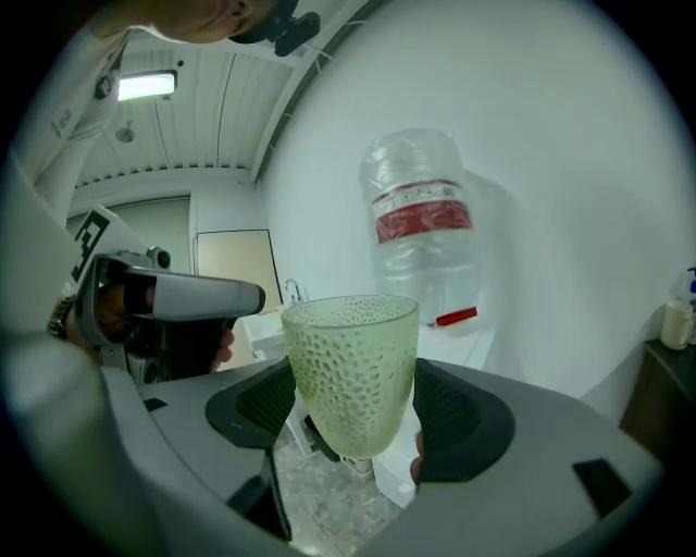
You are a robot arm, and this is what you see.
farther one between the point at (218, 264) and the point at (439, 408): The point at (218, 264).
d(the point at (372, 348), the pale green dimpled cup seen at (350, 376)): 1.6cm.
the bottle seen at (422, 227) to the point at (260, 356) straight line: 79.2cm.
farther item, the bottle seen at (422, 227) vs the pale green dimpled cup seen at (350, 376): The bottle.
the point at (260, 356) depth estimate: 65.1cm.
